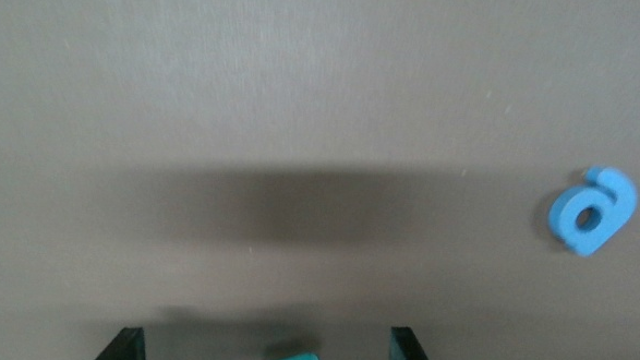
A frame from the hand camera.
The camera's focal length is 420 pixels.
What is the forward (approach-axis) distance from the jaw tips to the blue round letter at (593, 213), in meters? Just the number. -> 0.009
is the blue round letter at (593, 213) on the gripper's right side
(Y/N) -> Y
